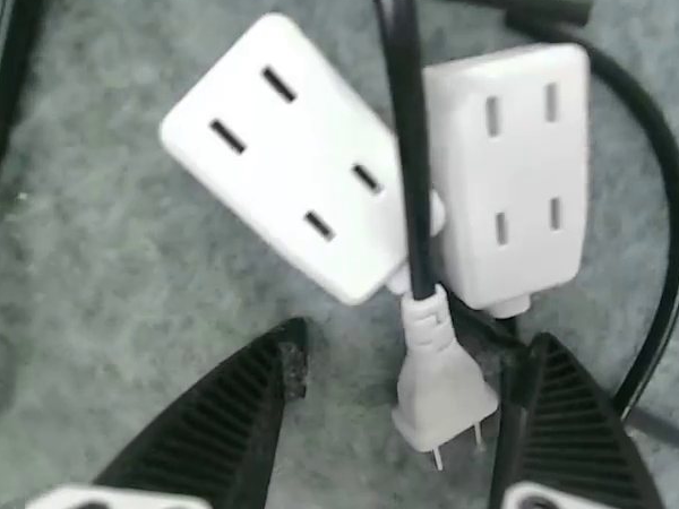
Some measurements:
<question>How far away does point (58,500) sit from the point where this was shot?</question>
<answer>approx. 71 mm</answer>
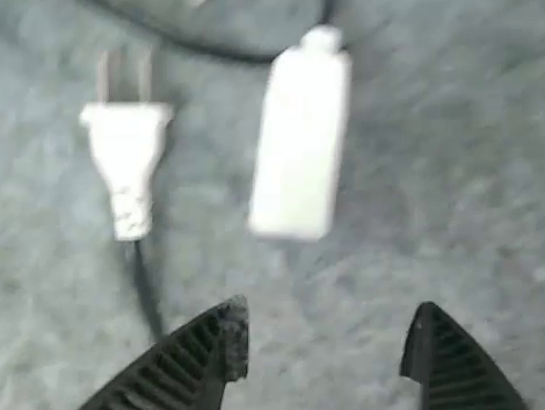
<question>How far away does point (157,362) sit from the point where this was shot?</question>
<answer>approx. 105 mm</answer>
